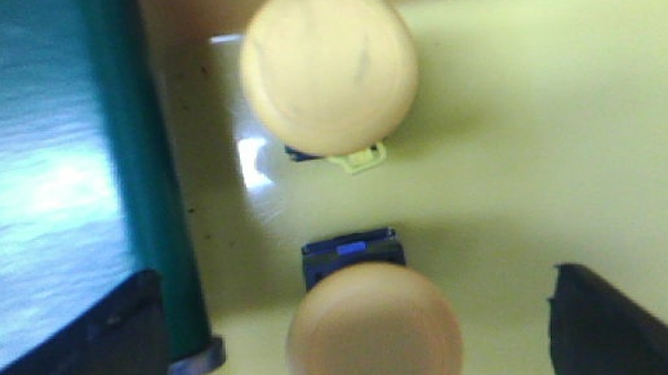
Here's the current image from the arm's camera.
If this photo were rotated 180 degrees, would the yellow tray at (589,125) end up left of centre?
yes
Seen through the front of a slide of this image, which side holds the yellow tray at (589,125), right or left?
right
